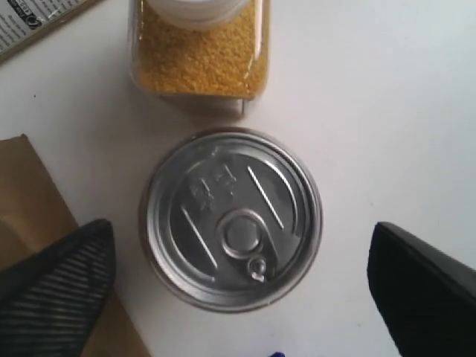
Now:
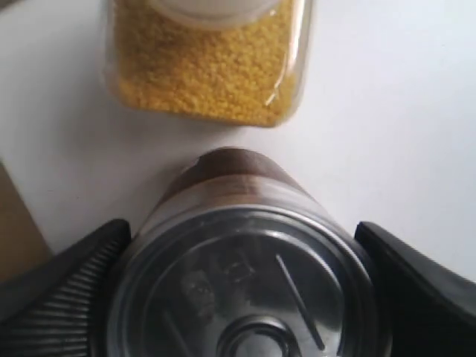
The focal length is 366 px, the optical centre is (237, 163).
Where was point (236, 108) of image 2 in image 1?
[224, 87]
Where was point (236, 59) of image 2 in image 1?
[221, 52]
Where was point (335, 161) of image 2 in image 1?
[321, 143]
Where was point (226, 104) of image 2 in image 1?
[217, 85]
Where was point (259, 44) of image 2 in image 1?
[237, 40]
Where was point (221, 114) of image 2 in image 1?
[214, 93]
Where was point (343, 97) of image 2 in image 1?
[323, 87]
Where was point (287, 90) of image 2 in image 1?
[260, 72]
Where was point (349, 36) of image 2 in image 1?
[323, 37]
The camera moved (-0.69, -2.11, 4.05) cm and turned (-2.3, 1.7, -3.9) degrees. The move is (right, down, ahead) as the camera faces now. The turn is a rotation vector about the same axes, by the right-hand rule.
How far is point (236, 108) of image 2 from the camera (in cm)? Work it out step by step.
Same point in image 1: (224, 87)
Lens distortion: small
Corrected for the turn = (224, 87) rotated by (2.3, -1.7, 3.9) degrees = (219, 70)
Shift in y = 70 - 108 = -38 px
Pixels from centre = 70 - 163 = -93 px
Depth = (focal length * move down - pixels from centre * move ahead) / shift = (366 * (-2.11) - (-93) * 4.05) / (-38) = (-772.26 - (-376.65)) / (-38) = -395.61 / (-38) = 10.4 cm
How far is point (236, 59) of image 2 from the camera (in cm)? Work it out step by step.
Same point in image 1: (221, 52)
Lens distortion: small
Corrected for the turn = (221, 52) rotated by (2.3, -1.7, 3.9) degrees = (218, 34)
Shift in y = 34 - 59 = -25 px
Pixels from centre = 34 - 163 = -129 px
Depth = (focal length * move down - pixels from centre * move ahead) / shift = (366 * (-2.11) - (-129) * 4.05) / (-25) = (-772.26 - (-522.45)) / (-25) = -249.81 / (-25) = 10.0 cm
